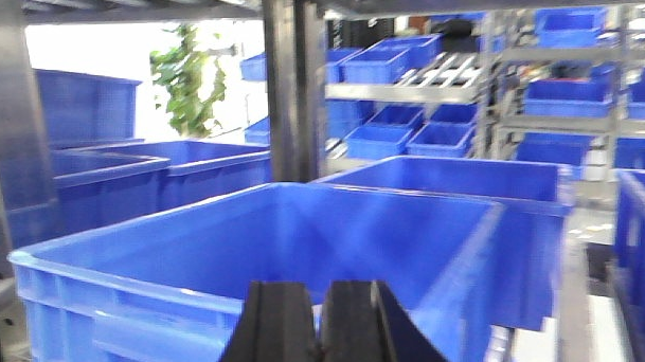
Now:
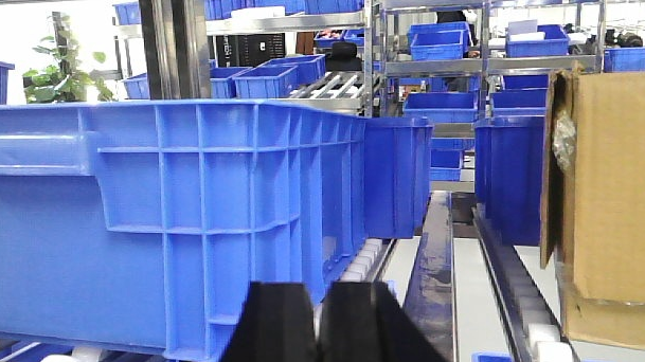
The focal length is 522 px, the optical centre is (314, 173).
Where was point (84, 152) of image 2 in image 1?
hidden
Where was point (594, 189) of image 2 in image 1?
out of view
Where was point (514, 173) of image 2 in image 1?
out of view
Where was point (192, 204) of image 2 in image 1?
out of view
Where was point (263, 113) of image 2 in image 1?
hidden
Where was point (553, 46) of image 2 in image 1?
out of view
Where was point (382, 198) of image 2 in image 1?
[512, 284]
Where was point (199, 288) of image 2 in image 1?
out of view
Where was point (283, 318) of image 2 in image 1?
on the gripper
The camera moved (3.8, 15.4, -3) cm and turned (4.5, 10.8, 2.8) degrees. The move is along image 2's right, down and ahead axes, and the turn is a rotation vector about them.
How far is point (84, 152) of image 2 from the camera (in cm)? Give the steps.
Match in image 1: hidden, so can't triangulate
Depth by eye ≈ 33.2 cm
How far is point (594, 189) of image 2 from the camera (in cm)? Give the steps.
Match in image 1: out of view, so can't triangulate
Depth by eye ≈ 37.6 cm
